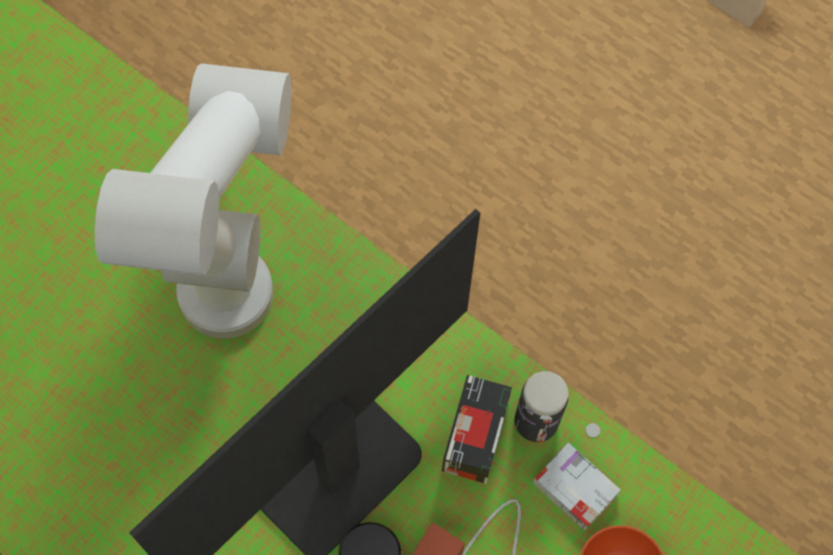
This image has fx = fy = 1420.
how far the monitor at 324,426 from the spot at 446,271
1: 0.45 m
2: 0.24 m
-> 2
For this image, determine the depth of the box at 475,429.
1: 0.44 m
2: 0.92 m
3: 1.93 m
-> 3
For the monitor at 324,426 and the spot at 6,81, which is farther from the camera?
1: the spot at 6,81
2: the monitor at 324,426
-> 1
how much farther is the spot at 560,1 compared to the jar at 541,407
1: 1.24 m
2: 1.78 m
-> 1
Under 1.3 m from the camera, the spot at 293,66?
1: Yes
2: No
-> 2
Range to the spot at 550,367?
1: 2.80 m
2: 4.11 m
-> 1
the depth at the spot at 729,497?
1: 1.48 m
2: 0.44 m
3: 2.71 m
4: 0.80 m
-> 3
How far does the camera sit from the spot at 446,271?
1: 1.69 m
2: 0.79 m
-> 1
